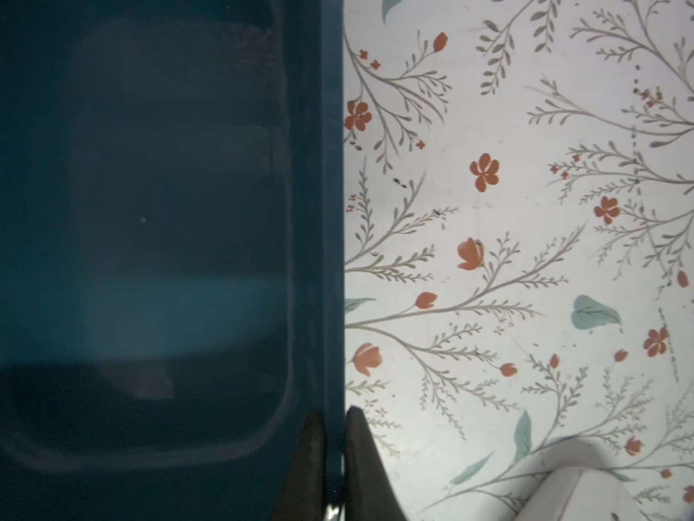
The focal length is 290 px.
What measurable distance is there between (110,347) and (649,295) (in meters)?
0.26

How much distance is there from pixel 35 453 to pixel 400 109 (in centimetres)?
21.9

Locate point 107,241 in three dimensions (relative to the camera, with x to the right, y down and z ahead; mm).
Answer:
(-102, -8, 121)

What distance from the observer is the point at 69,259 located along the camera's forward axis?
119mm

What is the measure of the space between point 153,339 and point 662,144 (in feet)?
0.84

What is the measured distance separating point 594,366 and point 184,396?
0.21m

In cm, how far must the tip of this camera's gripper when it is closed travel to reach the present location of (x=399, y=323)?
6.1

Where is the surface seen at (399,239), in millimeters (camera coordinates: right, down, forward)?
(25, -9, 141)

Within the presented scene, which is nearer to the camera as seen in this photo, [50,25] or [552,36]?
[50,25]

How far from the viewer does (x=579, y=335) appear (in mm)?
155

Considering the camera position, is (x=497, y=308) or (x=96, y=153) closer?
(x=96, y=153)

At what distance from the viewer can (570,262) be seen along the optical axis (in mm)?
148

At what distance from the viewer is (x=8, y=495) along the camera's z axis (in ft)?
0.39

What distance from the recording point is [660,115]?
0.14 m

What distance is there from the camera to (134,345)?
0.13m

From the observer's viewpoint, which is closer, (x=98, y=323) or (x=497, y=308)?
(x=98, y=323)

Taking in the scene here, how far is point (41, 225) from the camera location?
0.12m

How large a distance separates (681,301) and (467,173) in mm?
133

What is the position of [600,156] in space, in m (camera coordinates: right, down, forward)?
(0.123, -0.047, 0.144)

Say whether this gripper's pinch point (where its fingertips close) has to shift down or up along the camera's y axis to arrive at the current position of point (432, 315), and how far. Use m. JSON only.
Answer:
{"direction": "up", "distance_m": 0.024}

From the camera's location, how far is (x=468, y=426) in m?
0.15

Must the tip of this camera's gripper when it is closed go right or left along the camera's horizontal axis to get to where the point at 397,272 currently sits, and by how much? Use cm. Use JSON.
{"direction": "right", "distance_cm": 2.7}

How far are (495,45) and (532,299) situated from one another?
0.379 feet

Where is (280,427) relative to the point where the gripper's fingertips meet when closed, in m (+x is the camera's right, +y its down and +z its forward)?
(-0.028, 0.024, 0.041)

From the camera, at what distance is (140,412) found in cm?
13.1
